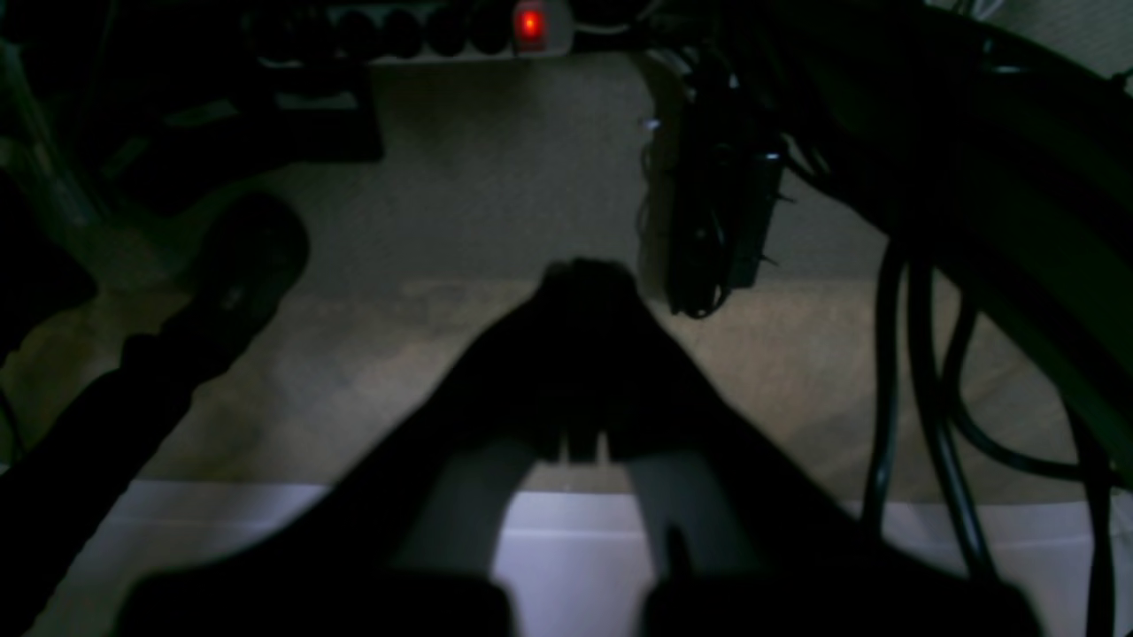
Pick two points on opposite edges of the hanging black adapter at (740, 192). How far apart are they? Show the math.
Real span: about 12.0 cm
Edges: (674, 185), (780, 197)
Span in the image = sqrt((780 - 674)^2 + (197 - 185)^2) = 107 px
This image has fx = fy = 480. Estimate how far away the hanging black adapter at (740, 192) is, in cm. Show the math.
Depth = focal length * real span / span in the image = 480 * 12.0 / 107 = 53.8 cm
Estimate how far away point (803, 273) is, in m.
0.701
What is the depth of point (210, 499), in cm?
104.9
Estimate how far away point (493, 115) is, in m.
0.585
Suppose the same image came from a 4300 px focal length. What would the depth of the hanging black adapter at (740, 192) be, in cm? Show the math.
Depth = focal length * real span / span in the image = 4300 * 12.0 / 107 = 482.2 cm
